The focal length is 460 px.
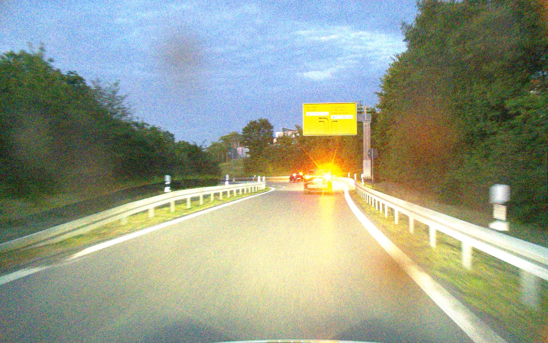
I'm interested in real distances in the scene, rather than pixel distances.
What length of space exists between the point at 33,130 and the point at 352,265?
13.8 metres

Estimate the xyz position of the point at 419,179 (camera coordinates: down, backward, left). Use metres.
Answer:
(0.68, -30.88, -9.46)

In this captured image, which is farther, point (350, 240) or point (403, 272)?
point (350, 240)

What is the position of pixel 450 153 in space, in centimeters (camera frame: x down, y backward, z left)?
(-73, -2318, -864)

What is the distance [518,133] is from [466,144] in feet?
10.8

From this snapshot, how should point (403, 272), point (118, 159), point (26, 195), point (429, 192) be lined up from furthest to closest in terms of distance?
point (429, 192) → point (118, 159) → point (26, 195) → point (403, 272)

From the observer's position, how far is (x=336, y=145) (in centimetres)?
7778

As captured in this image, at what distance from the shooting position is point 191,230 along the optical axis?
37.6ft

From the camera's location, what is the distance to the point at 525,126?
17818 millimetres

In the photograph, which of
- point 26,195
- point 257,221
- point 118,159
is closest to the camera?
point 257,221

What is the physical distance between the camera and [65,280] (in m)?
6.15

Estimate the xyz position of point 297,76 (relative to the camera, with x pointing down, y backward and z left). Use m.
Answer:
(-9.92, -52.29, -2.14)

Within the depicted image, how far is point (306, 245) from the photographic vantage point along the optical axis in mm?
9192

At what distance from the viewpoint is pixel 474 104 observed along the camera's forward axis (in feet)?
65.8

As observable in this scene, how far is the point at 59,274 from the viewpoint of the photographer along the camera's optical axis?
6.52 meters

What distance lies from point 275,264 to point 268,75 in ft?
152

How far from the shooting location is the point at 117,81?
107 feet

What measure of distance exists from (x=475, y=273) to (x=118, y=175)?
1945 cm

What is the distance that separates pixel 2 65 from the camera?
55.3m

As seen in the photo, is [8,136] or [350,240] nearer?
[350,240]

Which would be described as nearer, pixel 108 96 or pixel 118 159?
pixel 118 159

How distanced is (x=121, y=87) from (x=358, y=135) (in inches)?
1475

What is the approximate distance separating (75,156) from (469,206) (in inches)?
754
